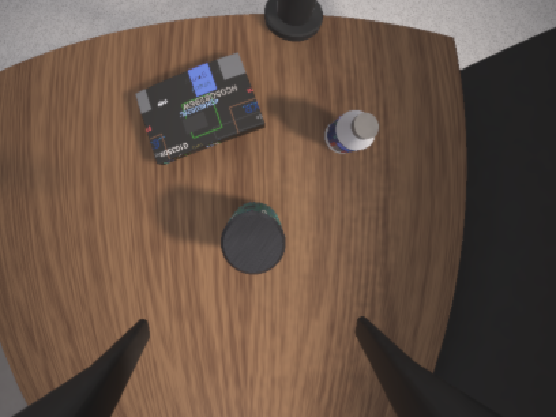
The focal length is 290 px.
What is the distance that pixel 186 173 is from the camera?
0.418 m

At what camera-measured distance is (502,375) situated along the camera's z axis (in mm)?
420

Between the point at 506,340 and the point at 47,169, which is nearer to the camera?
the point at 47,169

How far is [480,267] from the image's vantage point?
561mm

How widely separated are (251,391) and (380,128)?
1.665 feet

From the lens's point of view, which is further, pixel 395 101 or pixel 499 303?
pixel 499 303

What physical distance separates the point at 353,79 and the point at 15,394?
105.5 centimetres

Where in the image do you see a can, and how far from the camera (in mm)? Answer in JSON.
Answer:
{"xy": [254, 239], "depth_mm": 323}

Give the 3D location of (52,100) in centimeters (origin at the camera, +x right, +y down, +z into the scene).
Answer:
(-39.2, -19.9, 38.5)

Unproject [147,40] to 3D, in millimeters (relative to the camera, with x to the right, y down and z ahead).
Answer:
(-202, -275, 387)

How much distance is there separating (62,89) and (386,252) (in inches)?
24.38

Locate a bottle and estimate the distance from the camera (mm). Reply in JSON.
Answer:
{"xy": [352, 131], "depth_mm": 324}

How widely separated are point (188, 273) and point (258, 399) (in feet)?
0.938

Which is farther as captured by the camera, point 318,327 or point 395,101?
point 318,327

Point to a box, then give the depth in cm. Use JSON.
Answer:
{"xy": [199, 109], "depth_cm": 37.5}

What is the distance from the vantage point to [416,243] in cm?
45.1

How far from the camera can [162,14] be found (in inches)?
42.20

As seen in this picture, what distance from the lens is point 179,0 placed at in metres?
1.068

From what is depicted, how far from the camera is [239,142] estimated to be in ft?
1.367

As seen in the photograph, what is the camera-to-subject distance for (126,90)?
395 millimetres
